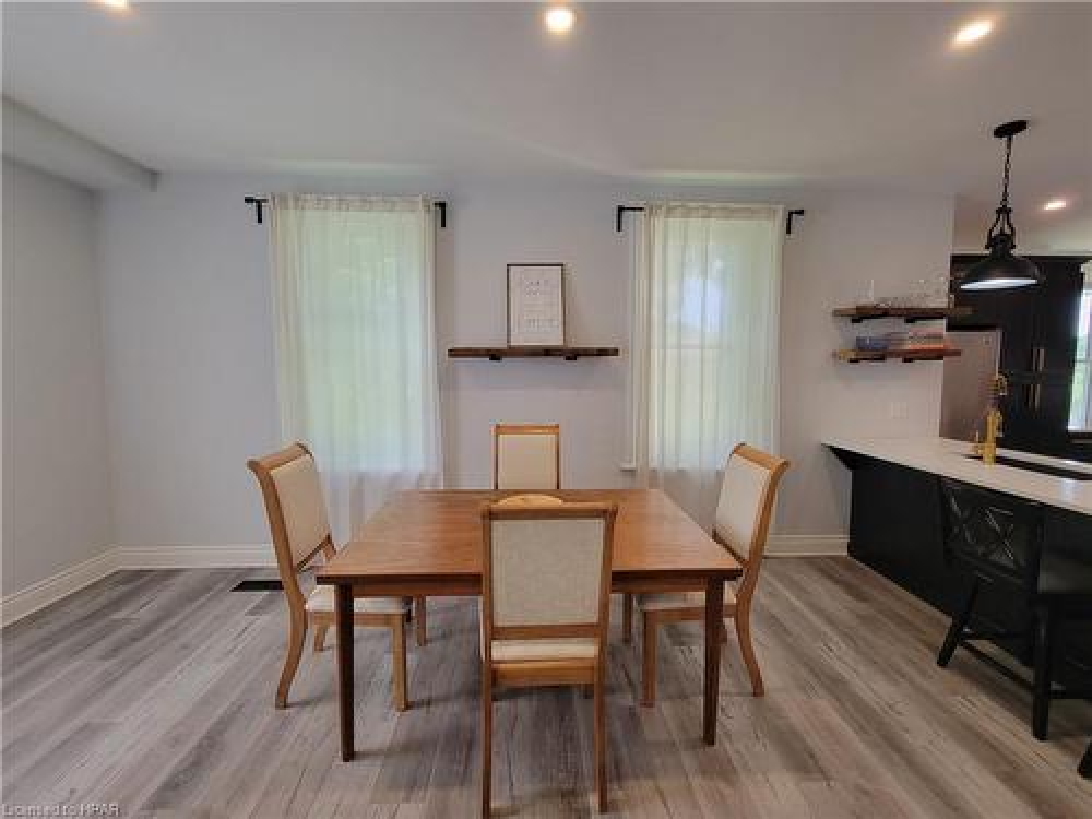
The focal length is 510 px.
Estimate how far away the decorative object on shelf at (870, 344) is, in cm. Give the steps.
Edge pixels: (854, 343), (886, 343)
True size ≈ 21.5 cm
Apparent size = 886 − 854 = 32 px
Depth = focal length × true size ÷ apparent size = 510 × 21.5 ÷ 32 = 342.7 cm
